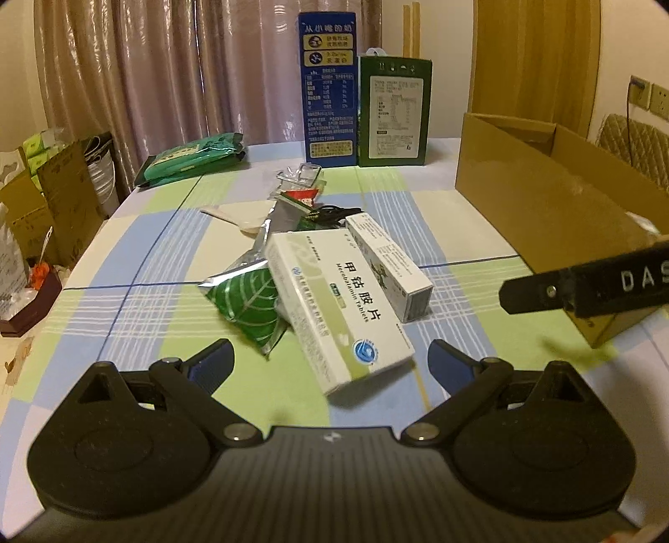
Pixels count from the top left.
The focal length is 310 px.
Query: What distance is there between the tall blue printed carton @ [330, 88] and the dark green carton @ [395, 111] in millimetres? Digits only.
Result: 117
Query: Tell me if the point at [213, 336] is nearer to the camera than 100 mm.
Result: No.
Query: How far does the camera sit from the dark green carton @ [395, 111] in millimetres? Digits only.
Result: 477
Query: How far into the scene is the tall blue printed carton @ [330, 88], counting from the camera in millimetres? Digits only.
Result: 449
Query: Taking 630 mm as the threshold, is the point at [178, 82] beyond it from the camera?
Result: Yes.
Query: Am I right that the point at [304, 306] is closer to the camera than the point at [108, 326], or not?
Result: Yes.
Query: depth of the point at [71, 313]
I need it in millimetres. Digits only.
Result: 275
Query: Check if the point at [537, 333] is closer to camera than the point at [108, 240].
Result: Yes.
